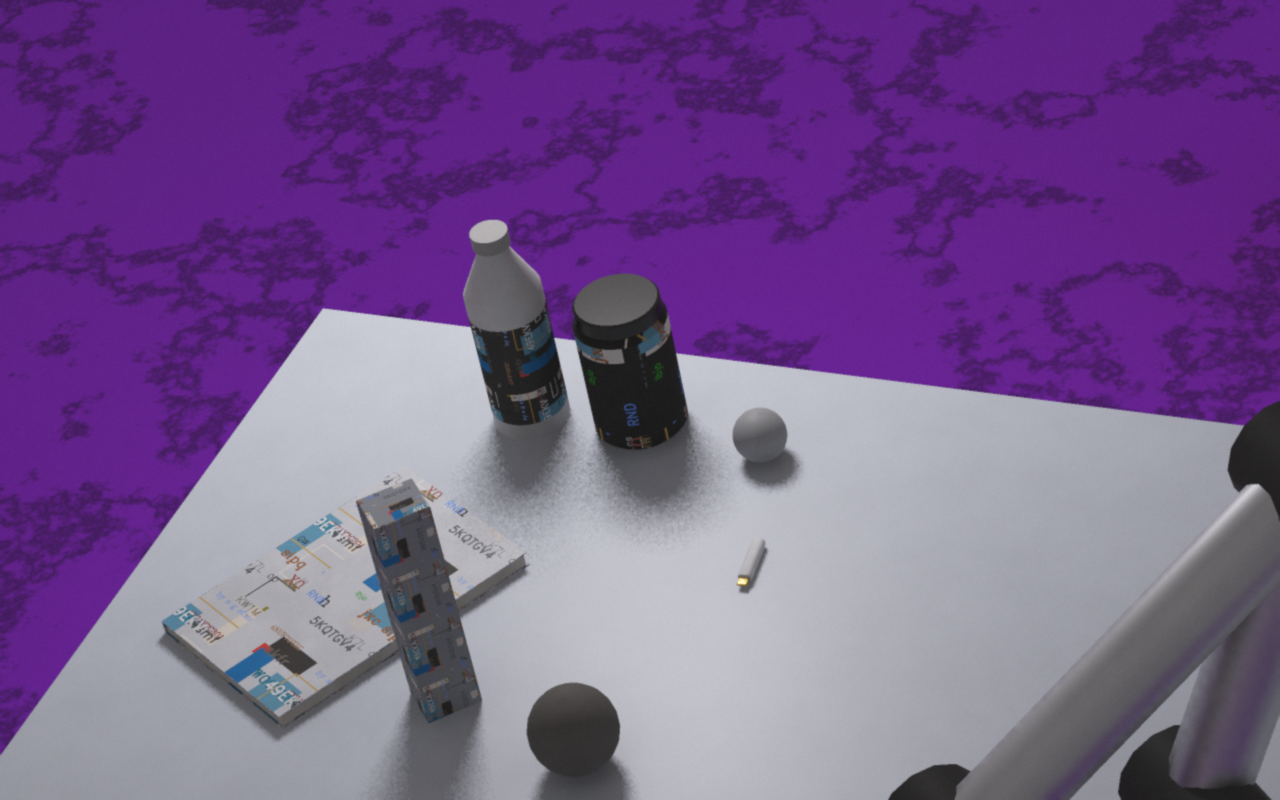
* **camera depth of the ball at (759, 434):** 2.8 meters.
* **camera depth of the jar at (629, 361):** 2.8 meters.
* **camera depth of the bottle at (513, 338):** 2.9 meters.
